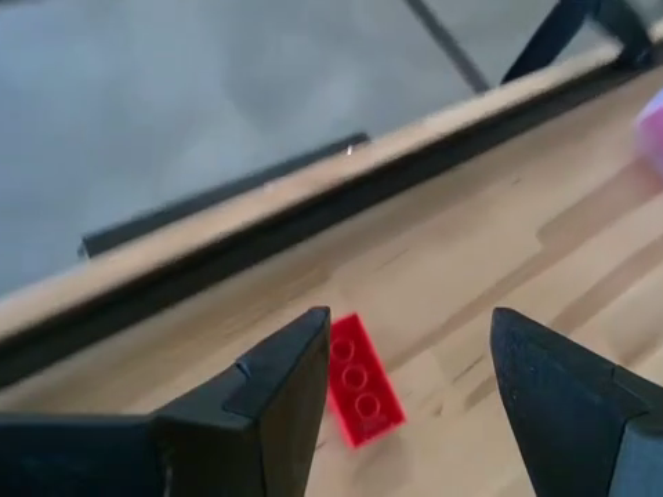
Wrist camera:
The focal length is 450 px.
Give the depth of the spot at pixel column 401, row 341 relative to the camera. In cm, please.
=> 27.3cm.
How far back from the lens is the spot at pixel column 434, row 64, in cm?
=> 146.9cm.
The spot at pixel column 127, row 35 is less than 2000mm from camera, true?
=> Yes.
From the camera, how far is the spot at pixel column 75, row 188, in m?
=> 1.208m.
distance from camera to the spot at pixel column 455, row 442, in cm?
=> 25.5cm.
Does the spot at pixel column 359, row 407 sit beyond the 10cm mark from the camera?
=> Yes.
